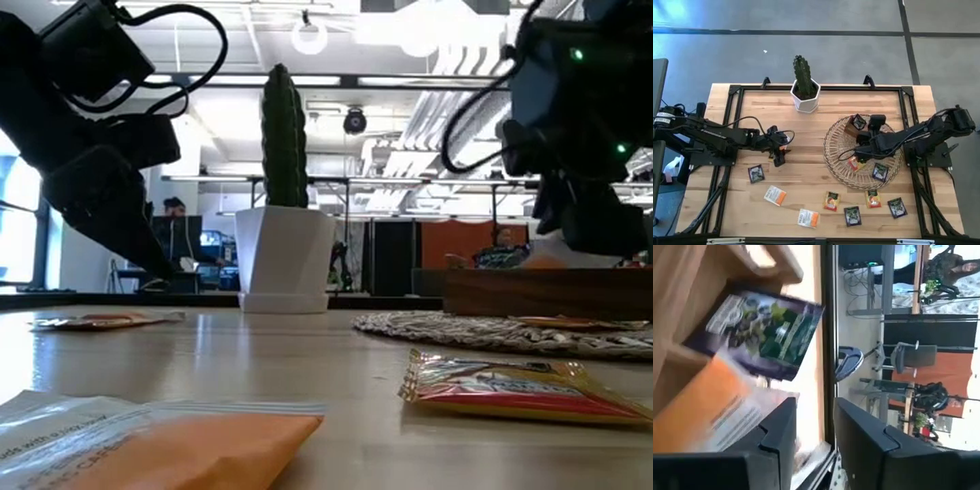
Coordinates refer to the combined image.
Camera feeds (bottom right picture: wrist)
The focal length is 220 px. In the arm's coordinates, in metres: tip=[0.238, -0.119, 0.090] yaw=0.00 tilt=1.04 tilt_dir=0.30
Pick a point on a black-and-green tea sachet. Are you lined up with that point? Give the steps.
Black-and-green tea sachet: pixel (766, 330)
Spot straight below the gripper: (699, 386)
Error right in the image ≈ 0.015 m
Error up in the image ≈ 0.039 m
Image right, in the arm's axes = (cos(yaw), sin(yaw)) = (cos(0.00), sin(0.00)) = (1.000, 0.000)
Image up, in the arm's axes = (-sin(yaw), cos(yaw)) = (0.000, 1.000)
Move = error right * image right + error up * image up = 0.015 * (1.000, 0.000) + 0.039 * (0.000, 1.000) = (0.015, 0.039) m
Goal = tip + move = (0.238, -0.119) + (0.015, 0.039) = (0.253, -0.080) m
Distance to move = sqrt(0.015^2 + 0.039^2) = 0.042 m
Lined up (within 0.02 m)? 0.042 >= 0.02, so no
